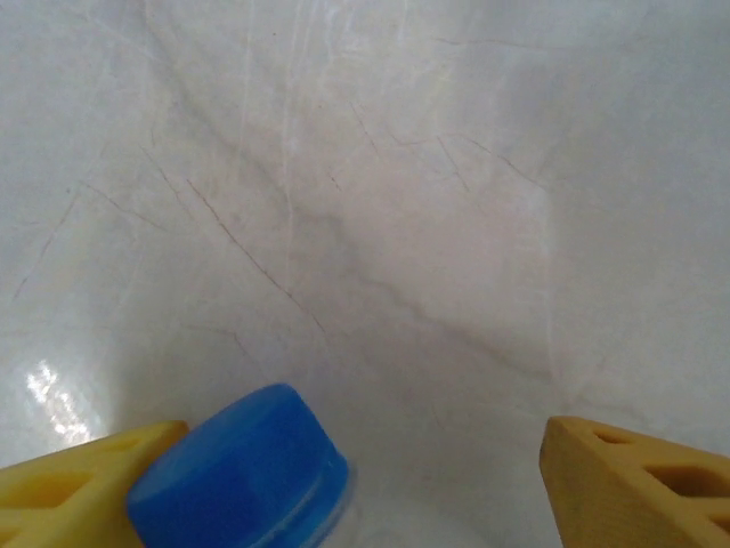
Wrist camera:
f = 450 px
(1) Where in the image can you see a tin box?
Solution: I can't answer that: there isn't a tin box in the photo.
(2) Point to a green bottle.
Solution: I can't see the green bottle here.
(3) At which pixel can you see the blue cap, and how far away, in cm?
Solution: [240, 474], 6.8 centimeters
